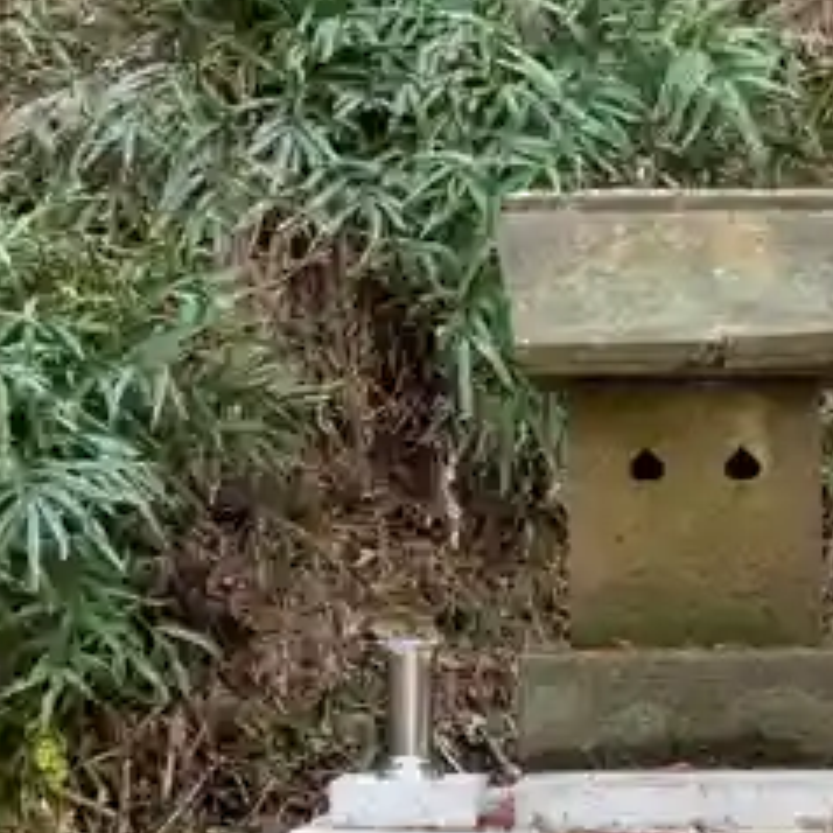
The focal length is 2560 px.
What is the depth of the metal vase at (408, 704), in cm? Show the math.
Opposite edges: (408, 633), (408, 775)
Physical size ≈ 22.7 cm
Apparent size = 775 − 633 = 142 px
Depth = focal length × physical size / apparent size = 2560 × 22.7 / 142 = 409.2 cm
